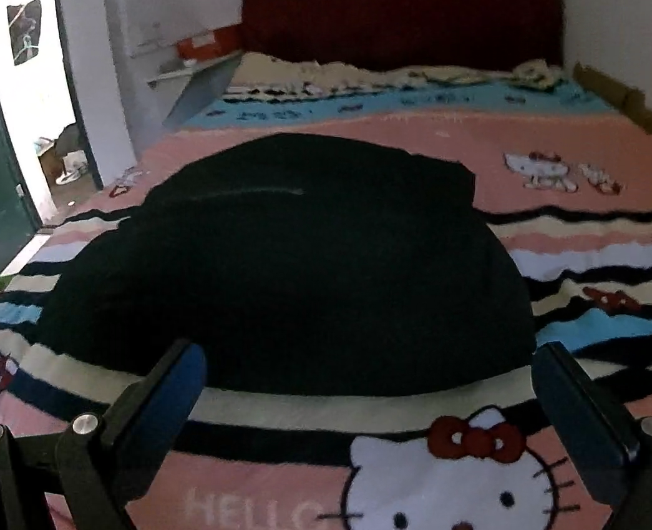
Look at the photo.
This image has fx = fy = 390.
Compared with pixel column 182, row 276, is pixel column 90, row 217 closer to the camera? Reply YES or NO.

NO.

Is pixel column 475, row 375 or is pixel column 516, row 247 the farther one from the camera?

Pixel column 516, row 247.

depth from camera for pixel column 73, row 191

221.9 cm.

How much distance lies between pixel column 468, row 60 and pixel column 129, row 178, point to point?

140.5 cm.

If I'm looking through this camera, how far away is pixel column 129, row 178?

84.5 cm.

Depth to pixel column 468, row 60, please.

140.8 cm.

